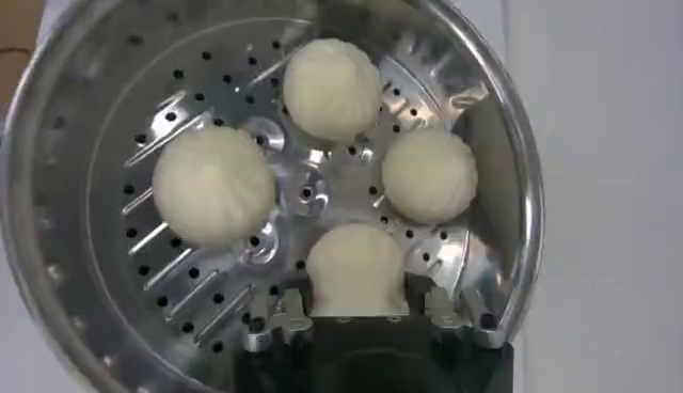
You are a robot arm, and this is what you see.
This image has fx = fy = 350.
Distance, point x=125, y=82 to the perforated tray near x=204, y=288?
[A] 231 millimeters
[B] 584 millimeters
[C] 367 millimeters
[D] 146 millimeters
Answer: [D]
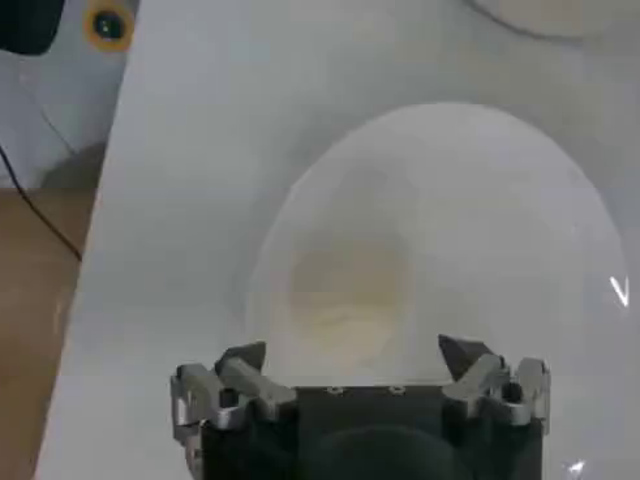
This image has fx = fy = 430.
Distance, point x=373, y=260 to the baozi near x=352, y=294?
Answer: 29 millimeters
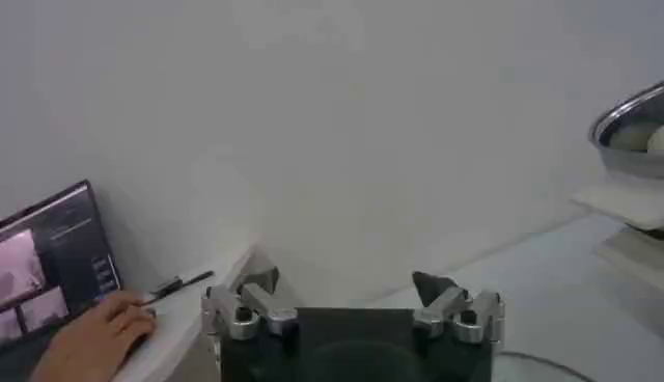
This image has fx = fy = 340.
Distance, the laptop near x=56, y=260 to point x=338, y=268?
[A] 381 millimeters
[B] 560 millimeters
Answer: [B]
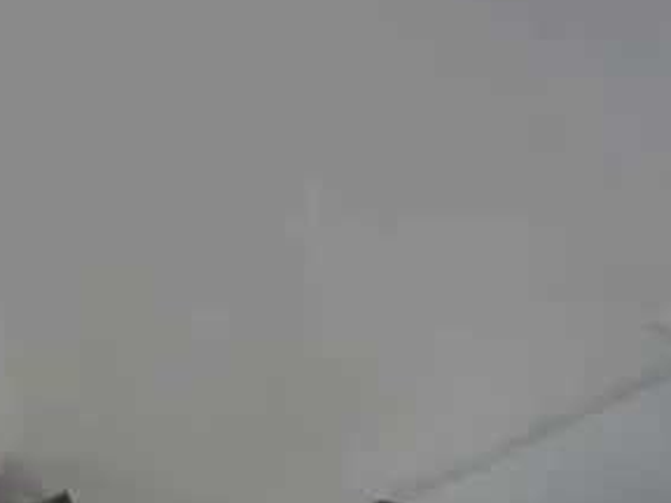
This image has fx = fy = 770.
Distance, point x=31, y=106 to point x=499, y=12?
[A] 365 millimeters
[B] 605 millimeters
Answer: [A]
